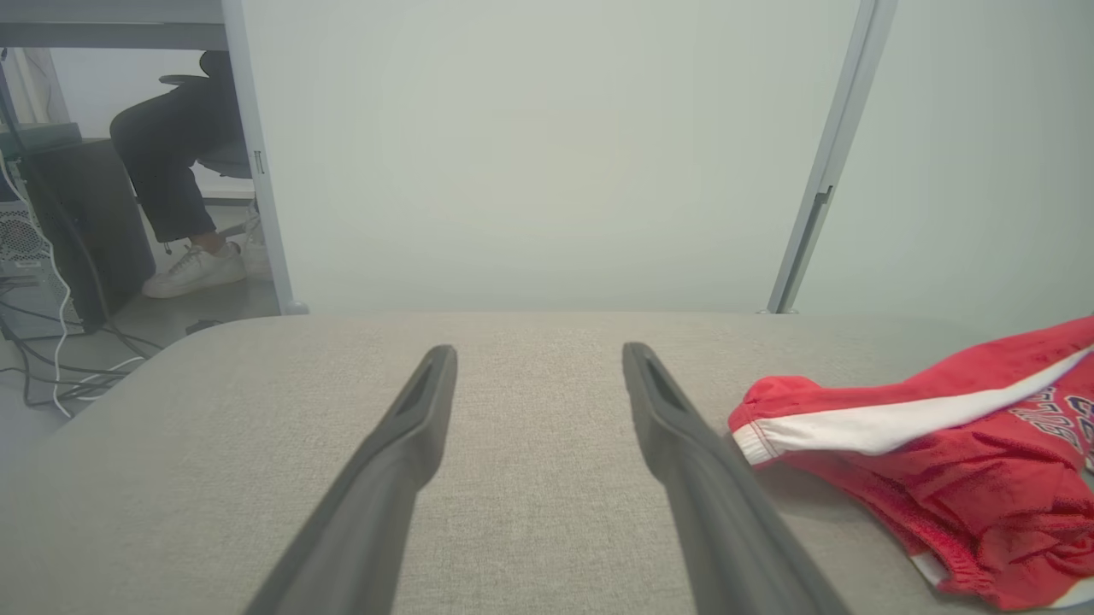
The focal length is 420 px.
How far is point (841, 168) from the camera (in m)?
0.792
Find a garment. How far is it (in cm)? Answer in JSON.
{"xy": [180, 125], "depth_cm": 112.3}
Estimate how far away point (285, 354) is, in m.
0.385
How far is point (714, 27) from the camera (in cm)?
66.1
